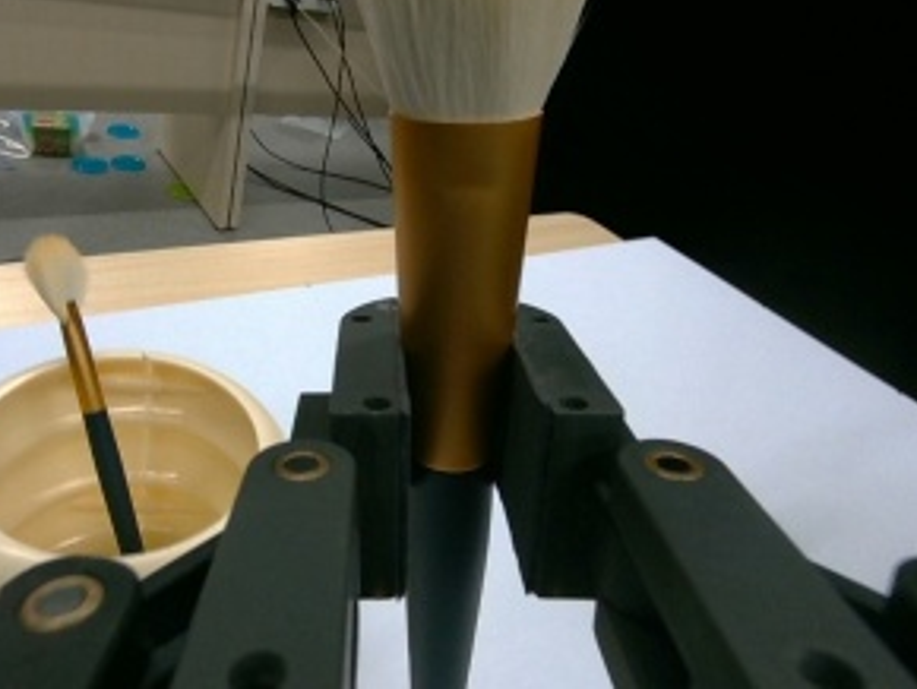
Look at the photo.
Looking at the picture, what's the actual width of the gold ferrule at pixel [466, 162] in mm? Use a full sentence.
The gold ferrule at pixel [466, 162] measures 15 millimeters across.

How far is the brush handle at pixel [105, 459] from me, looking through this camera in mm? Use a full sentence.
The estimated depth of the brush handle at pixel [105, 459] from the camera is 214 millimeters.

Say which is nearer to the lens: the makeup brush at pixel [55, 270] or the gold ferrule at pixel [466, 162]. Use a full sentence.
In the comparison between the makeup brush at pixel [55, 270] and the gold ferrule at pixel [466, 162], the closer to the camera is the gold ferrule.

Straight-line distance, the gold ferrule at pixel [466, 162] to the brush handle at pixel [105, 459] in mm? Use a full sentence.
The real-world distance between the gold ferrule at pixel [466, 162] and the brush handle at pixel [105, 459] is approximately 179 millimeters.

